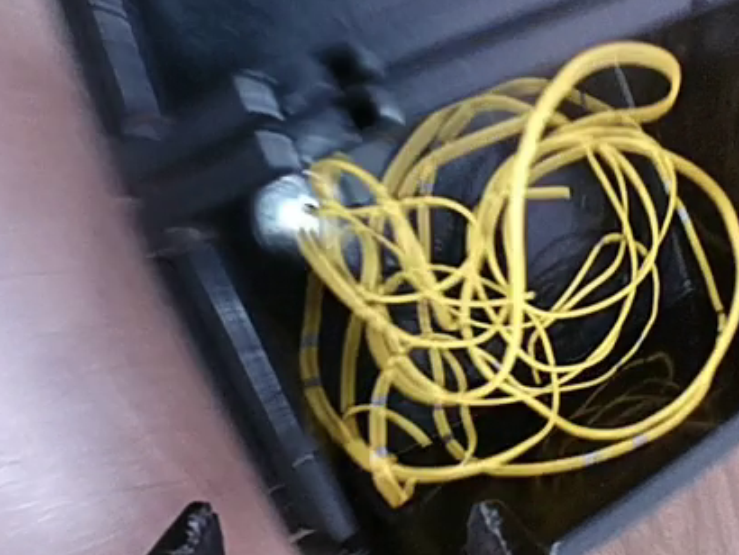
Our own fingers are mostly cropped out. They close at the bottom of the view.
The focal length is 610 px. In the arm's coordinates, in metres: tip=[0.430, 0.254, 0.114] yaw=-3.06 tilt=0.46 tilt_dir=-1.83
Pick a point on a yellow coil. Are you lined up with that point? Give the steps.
Yellow coil: pixel (476, 310)
Going straight down, the gripper lands at: (307, 428)
Offset right in the picture: about 0.053 m
Offset up in the picture: about 0.026 m
Picture right, in the arm's axes = (cos(yaw), sin(yaw)) = (cos(-3.06), sin(-3.06)) = (-0.997, -0.082)
Picture up, in the arm's axes = (-sin(yaw), cos(yaw)) = (0.082, -0.997)
Move = offset right * picture right + offset up * picture up = 0.053 * (-0.997, -0.082) + 0.026 * (0.082, -0.997) = (-0.051, -0.030) m
Target = tip + move = (0.430, 0.254) + (-0.051, -0.030) = (0.379, 0.224) m
Distance to move = sqrt((-0.051)^2 + (-0.030)^2) = 0.059 m
Lined up (within 0.02 m)? 0.059 >= 0.02, so no
